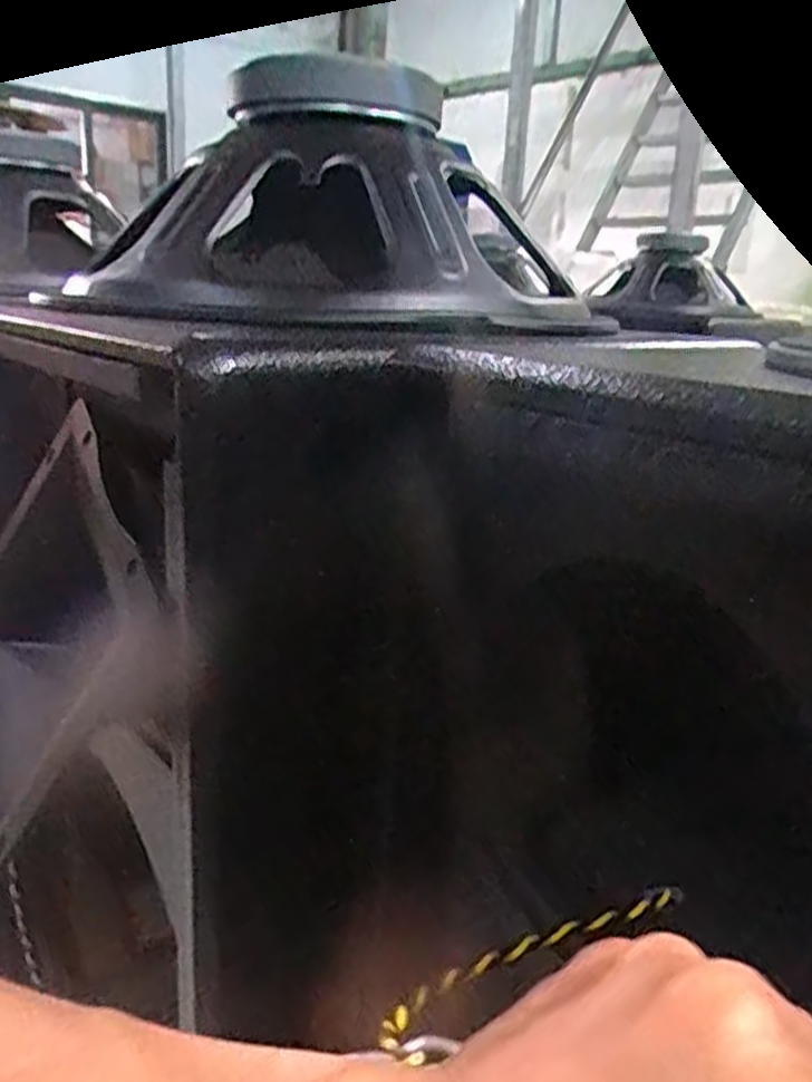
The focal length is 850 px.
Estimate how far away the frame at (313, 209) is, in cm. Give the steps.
Opposite edges: (62, 289), (592, 313)
True size ≈ 30.4 cm
Size in pixels = √((592 − 62)² + (313 − 289)²) = 531 px
Distance from the camera = focal length × true size / size in pixels = 850 × 30.4 / 531 = 48.7 cm
